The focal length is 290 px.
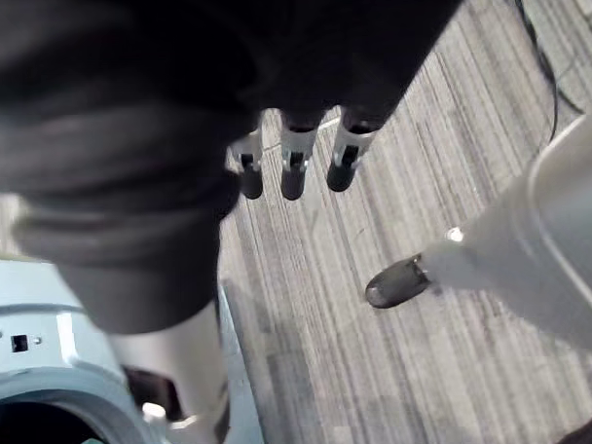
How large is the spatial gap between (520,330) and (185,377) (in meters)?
0.60

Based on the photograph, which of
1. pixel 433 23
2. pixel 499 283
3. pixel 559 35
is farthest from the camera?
pixel 559 35

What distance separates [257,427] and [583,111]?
0.80m

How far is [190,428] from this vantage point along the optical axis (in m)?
0.07

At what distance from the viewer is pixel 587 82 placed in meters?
0.51

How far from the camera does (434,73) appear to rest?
23.72 inches

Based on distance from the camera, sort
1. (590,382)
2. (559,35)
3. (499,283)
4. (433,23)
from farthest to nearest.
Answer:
(559,35) > (590,382) > (499,283) > (433,23)

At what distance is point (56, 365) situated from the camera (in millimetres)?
304

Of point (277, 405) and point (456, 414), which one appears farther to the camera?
point (277, 405)

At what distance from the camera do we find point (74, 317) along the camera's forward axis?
1.114 ft

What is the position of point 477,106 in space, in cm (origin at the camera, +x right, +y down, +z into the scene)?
(33.1, -21.0, 56.5)

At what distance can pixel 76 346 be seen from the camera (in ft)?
1.08

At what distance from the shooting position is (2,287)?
293 mm

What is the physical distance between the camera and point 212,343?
6.5cm

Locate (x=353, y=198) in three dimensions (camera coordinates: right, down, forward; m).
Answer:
(0.119, -0.049, 0.622)

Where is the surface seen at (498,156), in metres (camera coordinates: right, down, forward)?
(0.354, -0.115, 0.541)

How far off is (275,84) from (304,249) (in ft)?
1.93

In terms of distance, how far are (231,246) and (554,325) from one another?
0.61m

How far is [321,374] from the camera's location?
590 millimetres

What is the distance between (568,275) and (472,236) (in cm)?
13.7

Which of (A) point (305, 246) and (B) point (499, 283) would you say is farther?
(A) point (305, 246)

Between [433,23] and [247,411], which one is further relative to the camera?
[247,411]

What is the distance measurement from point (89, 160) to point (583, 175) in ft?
0.56
